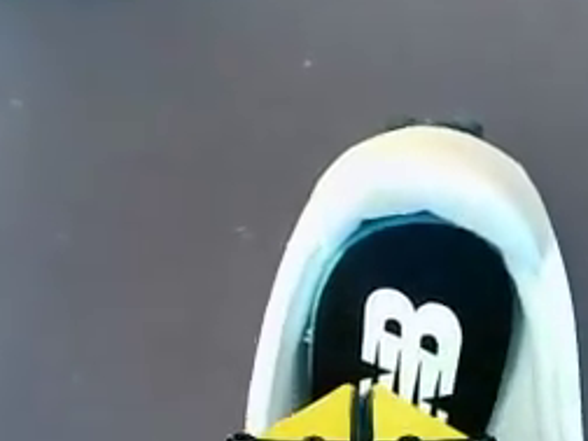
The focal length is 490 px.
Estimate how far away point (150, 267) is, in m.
0.222
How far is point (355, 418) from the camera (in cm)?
9.7
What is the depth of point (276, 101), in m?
0.227
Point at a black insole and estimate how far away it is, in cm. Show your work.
Location: (411, 316)
Opposite edges: (320, 296), (509, 339)
Apparent span = sqrt((509 - 320)^2 + (339 - 296)^2) = 194 px
Actual span: about 5.2 cm
Distance = focal length * actual span / apparent span = 490 * 5.2 / 194 = 13.1 cm
